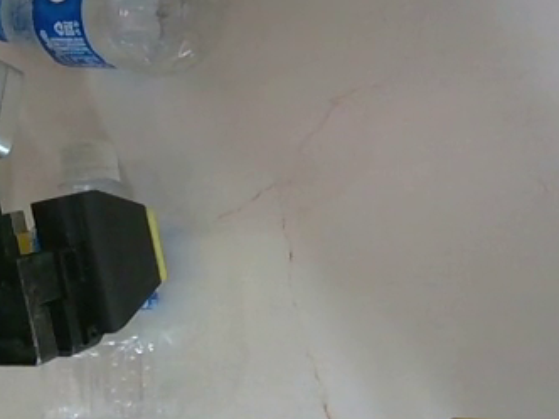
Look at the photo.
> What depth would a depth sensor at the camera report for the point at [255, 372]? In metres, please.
The range from the camera to the point at [255, 372] is 0.323 meters.
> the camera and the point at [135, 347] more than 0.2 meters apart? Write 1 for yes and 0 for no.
1
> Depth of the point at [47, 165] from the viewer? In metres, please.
The point at [47, 165] is at a depth of 0.392 meters.
